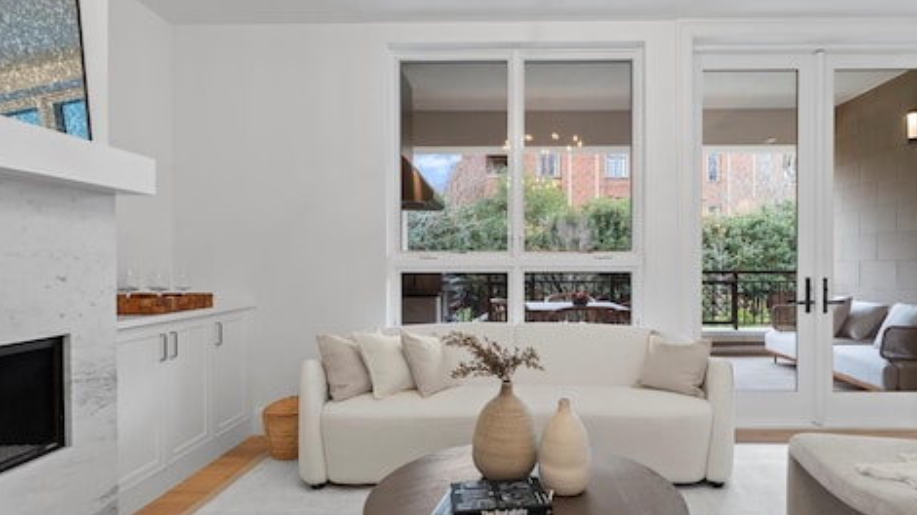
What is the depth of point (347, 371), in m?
3.342
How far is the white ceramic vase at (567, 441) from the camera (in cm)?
209.5
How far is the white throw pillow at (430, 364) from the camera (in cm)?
343.4
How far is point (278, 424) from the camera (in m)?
3.554
